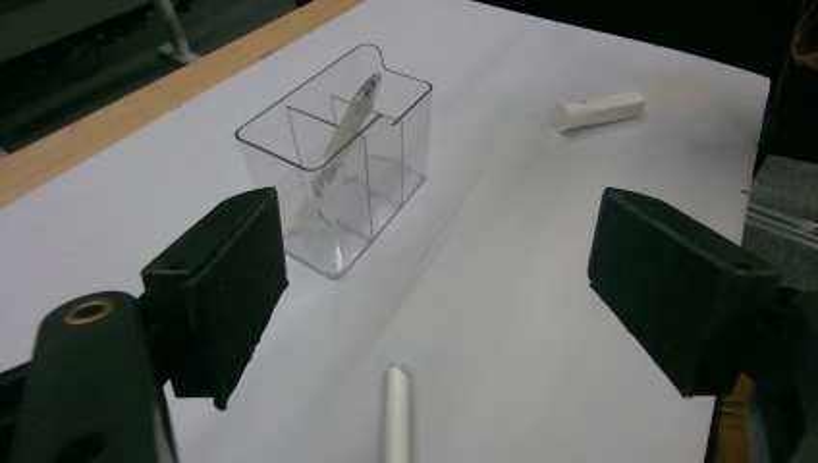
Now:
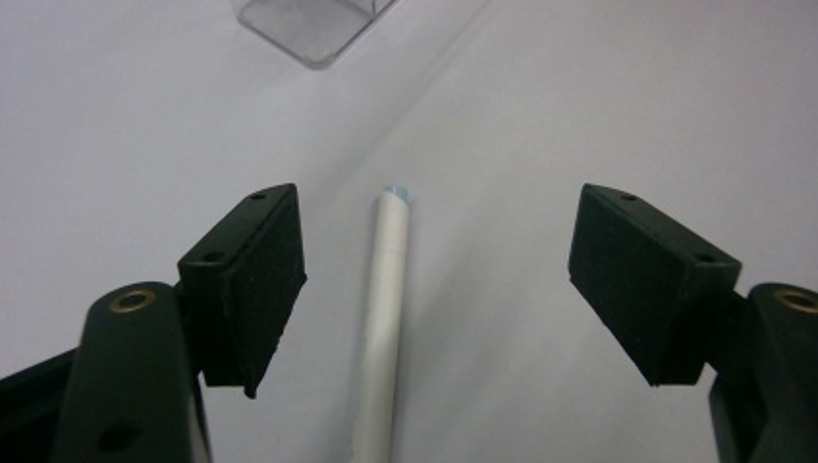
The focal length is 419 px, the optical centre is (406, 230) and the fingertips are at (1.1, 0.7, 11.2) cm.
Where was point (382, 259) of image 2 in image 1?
[391, 420]
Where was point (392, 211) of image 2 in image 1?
[396, 381]
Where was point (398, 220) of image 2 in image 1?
[401, 387]
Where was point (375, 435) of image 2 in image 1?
out of view
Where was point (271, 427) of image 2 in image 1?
out of view
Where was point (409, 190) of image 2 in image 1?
[409, 364]
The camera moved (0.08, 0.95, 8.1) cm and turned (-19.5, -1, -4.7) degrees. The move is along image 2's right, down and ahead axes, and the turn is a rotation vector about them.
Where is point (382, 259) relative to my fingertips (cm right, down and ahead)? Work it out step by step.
In image 1: (391, 420)
Lens distortion: small, but the point shifts too little to triangulate reliably
Estimated depth: about 15.6 cm
Right of the camera = (x - centre x) * depth / focal length = (382 - 406) * 15.6 / 419 = -0.9 cm
Down from the camera = (y - centre y) * depth / focal length = (259 - 230) * 15.6 / 419 = 1.1 cm
From the fingertips = (right, down, depth) - fingertips = (-0.9, 1.1, 15.6) - (1.1, 0.7, 11.2) = (-2.0, 0.4, 4.4) cm
Between the fingers? no
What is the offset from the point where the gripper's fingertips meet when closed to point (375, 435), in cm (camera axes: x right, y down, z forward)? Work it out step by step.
In image 1: out of view, so can't triangulate
Estimated depth: about 14.0 cm
Right of the camera = (x - centre x) * depth / focal length = (375 - 406) * 14.0 / 419 = -1.0 cm
Down from the camera = (y - centre y) * depth / focal length = (435 - 230) * 14.0 / 419 = 6.8 cm
From the fingertips = (right, down, depth) - fingertips = (-1.0, 6.8, 14.0) - (1.1, 0.7, 11.2) = (-2.1, 6.1, 2.8) cm
Between the fingers? no
